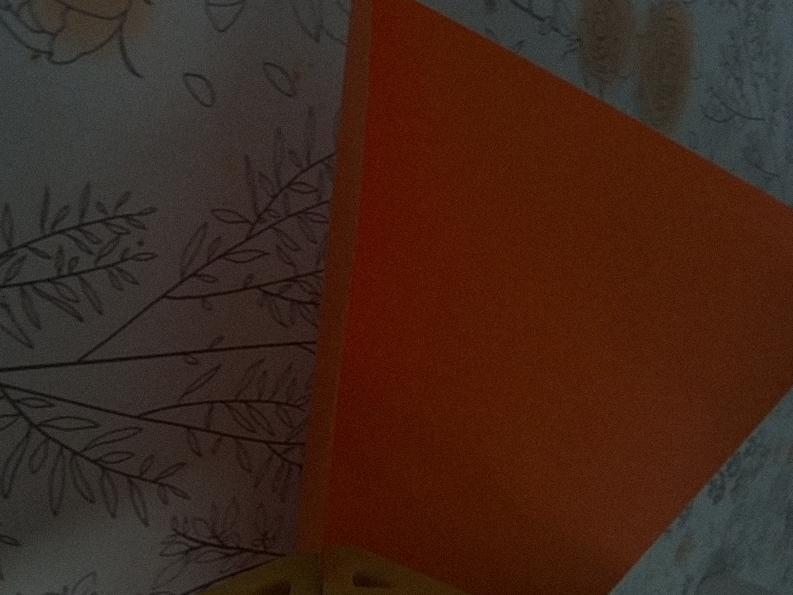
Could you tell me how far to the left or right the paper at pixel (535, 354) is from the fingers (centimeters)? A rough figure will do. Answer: 3 centimeters right, roughly.
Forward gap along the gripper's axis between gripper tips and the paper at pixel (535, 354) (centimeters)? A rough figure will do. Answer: 2 centimeters from the fingertips.
